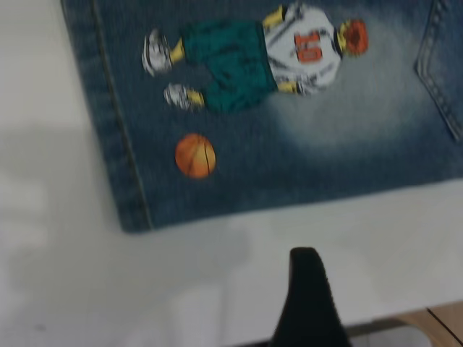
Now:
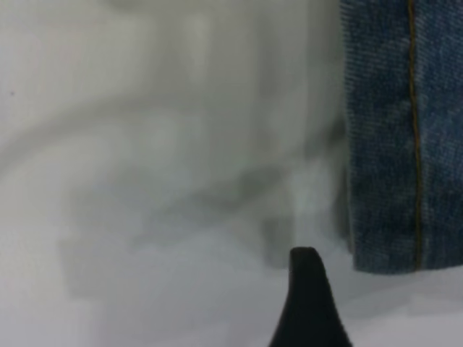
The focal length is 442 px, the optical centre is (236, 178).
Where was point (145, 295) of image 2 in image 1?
[26, 281]
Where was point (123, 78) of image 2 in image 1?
[22, 160]
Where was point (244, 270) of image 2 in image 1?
[85, 262]
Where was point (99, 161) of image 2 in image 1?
[5, 202]
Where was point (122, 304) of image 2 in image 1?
[12, 288]
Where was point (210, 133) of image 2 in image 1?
[66, 186]
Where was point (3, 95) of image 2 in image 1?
out of view
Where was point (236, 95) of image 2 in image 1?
[80, 168]
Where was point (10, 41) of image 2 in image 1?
out of view
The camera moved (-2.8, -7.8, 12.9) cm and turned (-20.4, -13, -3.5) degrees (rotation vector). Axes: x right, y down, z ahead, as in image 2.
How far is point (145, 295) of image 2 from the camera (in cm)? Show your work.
Match in image 1: (26, 281)
Lens distortion: small
With the camera's turn undone = (26, 281) rotated by (20.4, 13, 3.5) degrees = (141, 110)
Shift in y = 110 - 295 = -185 px
Pixels from centre = 110 - 178 = -68 px
Depth = (focal length × move down - pixels from centre × move ahead) / shift = (442 × (-7.8) - (-68) × 12.9) / (-185) = (-3447.6 - (-877.2)) / (-185) = -2570.4 / (-185) = 13.9 cm
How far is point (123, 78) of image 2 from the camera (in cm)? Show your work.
Match in image 1: (22, 160)
Lens distortion: small
With the camera's turn undone = (22, 160) rotated by (20.4, 13, 3.5) degrees = (130, -10)
Shift in y = -10 - 78 = -88 px
Pixels from centre = -10 - 178 = -188 px
Depth = (focal length × move down - pixels from centre × move ahead) / shift = (442 × (-7.8) - (-188) × 12.9) / (-88) = (-3447.6 - (-2425.2)) / (-88) = -1022.4 / (-88) = 11.6 cm
